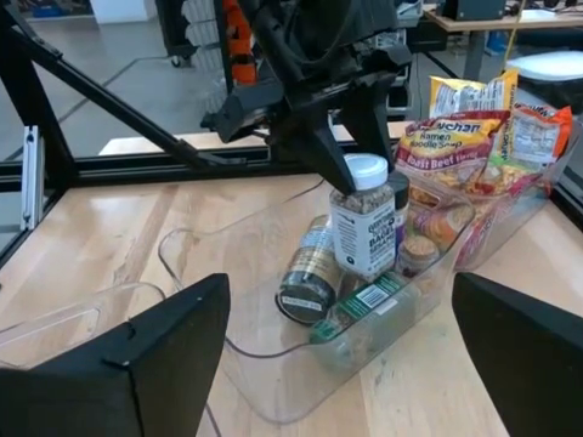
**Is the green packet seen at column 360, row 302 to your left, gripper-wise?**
No

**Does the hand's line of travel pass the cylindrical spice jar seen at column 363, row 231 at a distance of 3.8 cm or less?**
No

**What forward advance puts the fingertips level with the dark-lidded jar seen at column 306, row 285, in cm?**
22

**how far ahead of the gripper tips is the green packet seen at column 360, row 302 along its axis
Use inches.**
8

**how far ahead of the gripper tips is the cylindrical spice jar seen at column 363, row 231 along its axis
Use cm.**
20

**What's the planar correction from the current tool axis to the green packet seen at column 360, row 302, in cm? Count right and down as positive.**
(4, 13)

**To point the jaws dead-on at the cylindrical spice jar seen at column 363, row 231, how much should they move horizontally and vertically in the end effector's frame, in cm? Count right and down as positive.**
(4, 6)

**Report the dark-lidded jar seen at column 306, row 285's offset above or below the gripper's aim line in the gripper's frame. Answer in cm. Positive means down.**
13

